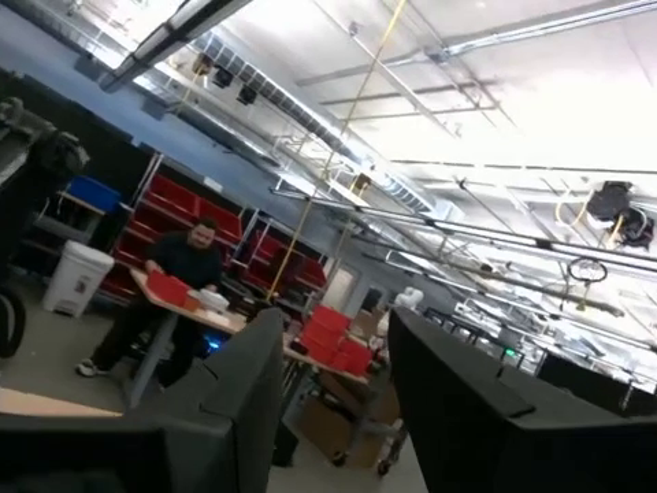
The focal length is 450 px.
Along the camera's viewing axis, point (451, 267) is 5.2 m out.
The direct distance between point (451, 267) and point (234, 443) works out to 5.3 m.
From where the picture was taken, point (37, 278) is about 3.7 m away.
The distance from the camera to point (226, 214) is 4.4 m.
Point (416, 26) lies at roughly 2.9 m from the camera.
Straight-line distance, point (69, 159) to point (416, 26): 2.9 m.
